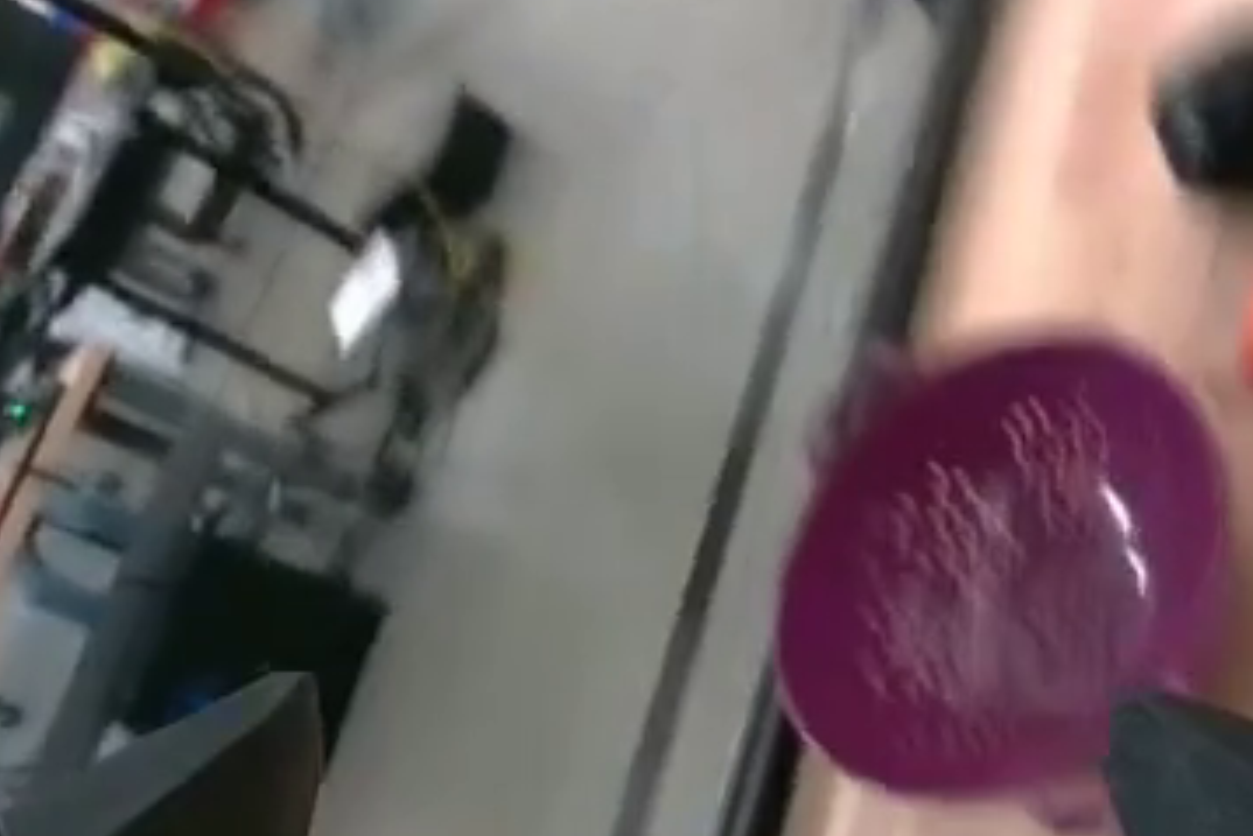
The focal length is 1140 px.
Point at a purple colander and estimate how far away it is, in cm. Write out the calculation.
Pixel: (1009, 571)
Edge pixels: (961, 801), (1054, 338)
Apparent span = √((1054 - 961)² + (801 - 338)²) = 472 px
Real span ≈ 14.6 cm
Distance from the camera = focal length · real span / apparent span = 1140 · 14.6 / 472 = 35.3 cm
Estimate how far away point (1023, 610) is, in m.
0.366
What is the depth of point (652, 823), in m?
1.804
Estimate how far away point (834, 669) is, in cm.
37.7
